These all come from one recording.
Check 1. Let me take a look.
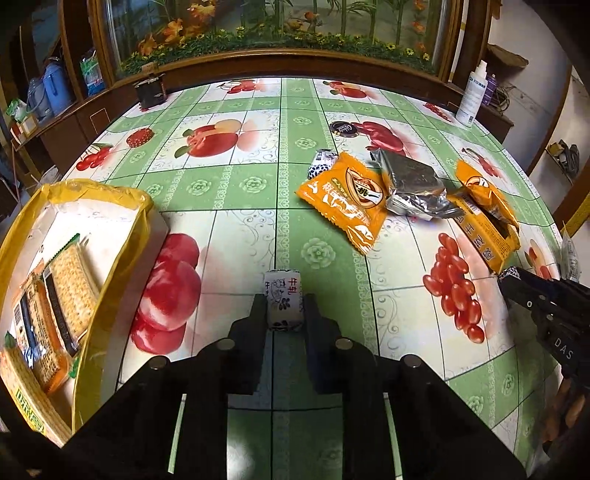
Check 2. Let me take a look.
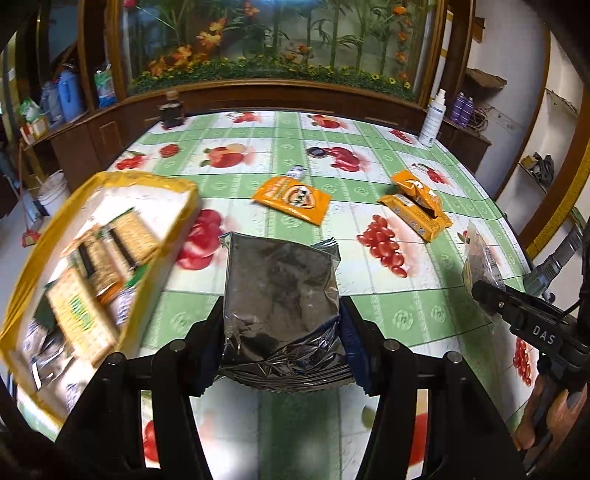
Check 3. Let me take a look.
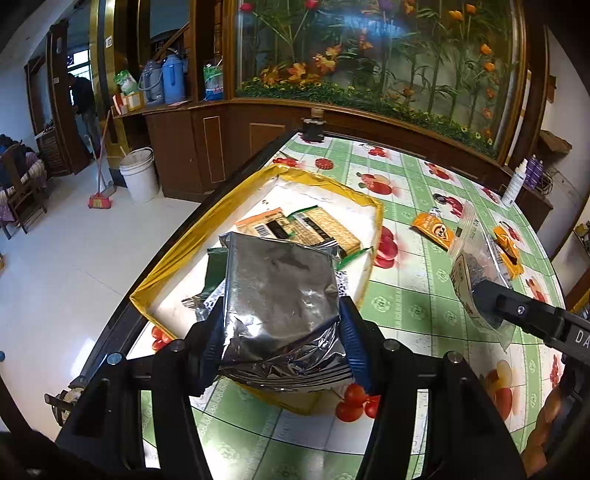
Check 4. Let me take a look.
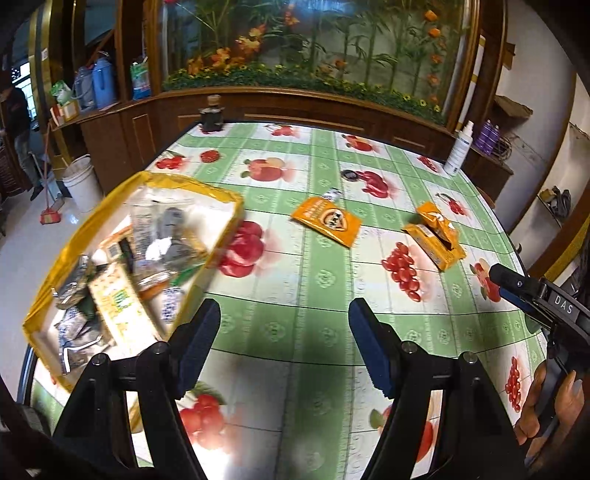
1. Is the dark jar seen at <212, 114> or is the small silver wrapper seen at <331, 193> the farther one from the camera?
The dark jar
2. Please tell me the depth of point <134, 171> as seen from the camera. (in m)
Around 1.219 metres
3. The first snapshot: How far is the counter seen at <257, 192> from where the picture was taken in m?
Around 0.182 metres
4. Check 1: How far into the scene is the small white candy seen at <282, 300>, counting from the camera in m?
Around 0.116 metres
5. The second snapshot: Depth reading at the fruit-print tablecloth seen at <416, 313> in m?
Around 0.191 metres
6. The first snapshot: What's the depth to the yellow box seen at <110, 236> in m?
Around 0.150 metres
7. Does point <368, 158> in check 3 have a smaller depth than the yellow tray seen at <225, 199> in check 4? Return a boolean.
False
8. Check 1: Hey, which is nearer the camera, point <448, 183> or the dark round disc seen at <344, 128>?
Point <448, 183>
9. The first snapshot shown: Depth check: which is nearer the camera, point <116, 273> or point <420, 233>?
Point <116, 273>
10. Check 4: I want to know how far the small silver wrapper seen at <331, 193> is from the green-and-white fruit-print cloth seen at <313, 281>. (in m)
Around 0.153 metres
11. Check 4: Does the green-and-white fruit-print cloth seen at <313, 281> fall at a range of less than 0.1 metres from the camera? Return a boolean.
False
